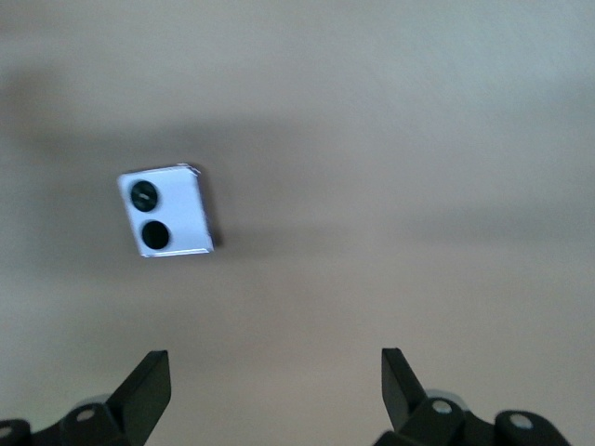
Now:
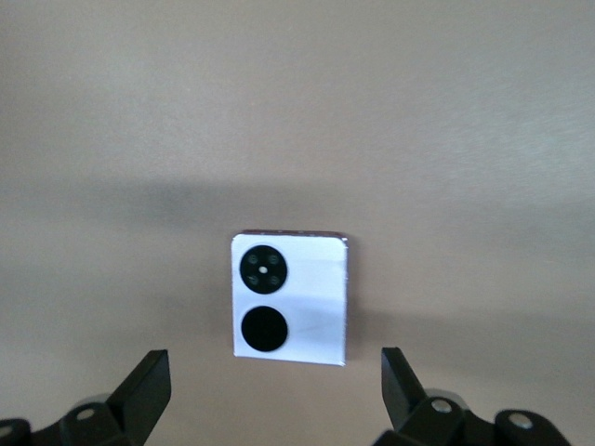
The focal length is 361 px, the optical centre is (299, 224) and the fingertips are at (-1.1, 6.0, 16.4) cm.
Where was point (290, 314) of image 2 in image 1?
[169, 222]
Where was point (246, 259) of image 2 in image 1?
[133, 191]
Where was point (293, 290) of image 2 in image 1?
[166, 207]
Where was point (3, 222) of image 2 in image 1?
out of view
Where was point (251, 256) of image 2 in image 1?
[135, 189]
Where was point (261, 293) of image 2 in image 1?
[147, 212]
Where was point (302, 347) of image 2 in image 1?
[182, 242]
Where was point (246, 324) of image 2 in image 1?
[145, 234]
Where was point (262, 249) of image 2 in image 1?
[141, 183]
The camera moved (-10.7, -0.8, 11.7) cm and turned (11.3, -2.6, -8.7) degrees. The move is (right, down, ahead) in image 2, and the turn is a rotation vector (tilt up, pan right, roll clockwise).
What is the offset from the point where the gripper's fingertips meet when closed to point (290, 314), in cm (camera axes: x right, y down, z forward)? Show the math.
Same point in image 1: (169, 222)
Lens distortion: small
Corrected for the turn = (169, 222) rotated by (-11.3, 2.6, 8.7) degrees = (182, 275)
Parallax in x = 182 - 290 = -108 px
Pixels from centre = 182 - 299 = -117 px
Depth = (focal length · move right - pixels from centre · move ahead) / parallax = (361 · (-10.7) - (-117) · 11.7) / (-108) = (-3862.7 - (-1368.9)) / (-108) = -2493.8 / (-108) = 23.1 cm
Right of the camera = (x - centre x) · depth / focal length = (290 - 299) · 23.1 / 361 = -0.6 cm
Down from the camera = (y - centre y) · depth / focal length = (314 - 224) · 23.1 / 361 = 5.8 cm
Offset = (right, down, depth) - fingertips = (-0.6, 5.8, 23.1) - (-1.1, 6.0, 16.4) = (0.5, -0.2, 6.7) cm
Between the fingers? no
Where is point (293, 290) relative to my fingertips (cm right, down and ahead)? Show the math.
Same point in image 1: (166, 207)
Lens distortion: small
Corrected for the turn = (166, 207) rotated by (-11.3, 2.6, 8.7) degrees = (182, 259)
Parallax in x = 182 - 293 = -111 px
Pixels from centre = 182 - 299 = -117 px
Depth = (focal length · move right - pixels from centre · move ahead) / parallax = (361 · (-10.7) - (-117) · 11.7) / (-111) = (-3862.7 - (-1368.9)) / (-111) = -2493.8 / (-111) = 22.5 cm
Right of the camera = (x - centre x) · depth / focal length = (293 - 299) · 22.5 / 361 = -0.4 cm
Down from the camera = (y - centre y) · depth / focal length = (290 - 224) · 22.5 / 361 = 4.1 cm
Offset = (right, down, depth) - fingertips = (-0.4, 4.1, 22.5) - (-1.1, 6.0, 16.4) = (0.7, -1.9, 6.1) cm
Between the fingers? no
